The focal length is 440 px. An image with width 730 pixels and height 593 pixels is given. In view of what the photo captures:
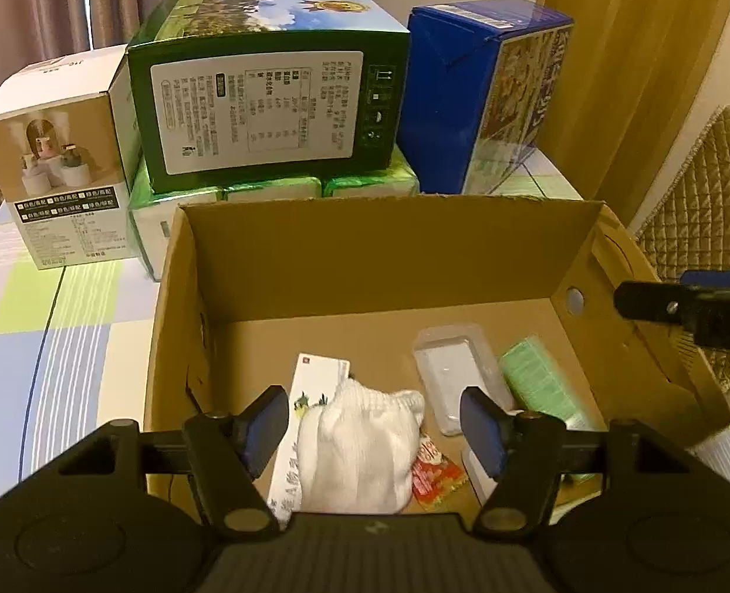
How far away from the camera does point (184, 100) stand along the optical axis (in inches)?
10.53

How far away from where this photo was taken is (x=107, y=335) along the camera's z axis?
34.1 cm

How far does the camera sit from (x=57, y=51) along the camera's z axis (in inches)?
35.50

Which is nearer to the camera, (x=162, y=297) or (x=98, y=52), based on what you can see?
(x=162, y=297)

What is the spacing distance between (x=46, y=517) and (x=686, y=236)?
1.005 meters

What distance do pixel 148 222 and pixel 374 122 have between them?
20.3cm

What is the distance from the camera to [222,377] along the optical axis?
331 mm

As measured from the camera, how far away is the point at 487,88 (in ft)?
1.125

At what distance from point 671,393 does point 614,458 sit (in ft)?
0.844

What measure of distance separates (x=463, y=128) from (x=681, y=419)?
0.312 m

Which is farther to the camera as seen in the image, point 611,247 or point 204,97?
point 611,247

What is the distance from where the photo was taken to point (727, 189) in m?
0.616

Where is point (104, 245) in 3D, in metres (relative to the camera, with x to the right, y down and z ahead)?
(-0.257, -0.049, 0.375)

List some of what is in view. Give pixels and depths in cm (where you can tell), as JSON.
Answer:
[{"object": "cardboard box", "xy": [377, 245], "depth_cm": 32.2}, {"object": "white sock", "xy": [359, 453]}]

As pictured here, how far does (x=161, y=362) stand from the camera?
198 mm

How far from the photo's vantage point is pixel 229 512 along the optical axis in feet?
0.205

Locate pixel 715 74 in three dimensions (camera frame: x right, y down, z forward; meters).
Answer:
(0.738, -0.468, 0.610)

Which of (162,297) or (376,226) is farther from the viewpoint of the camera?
(376,226)
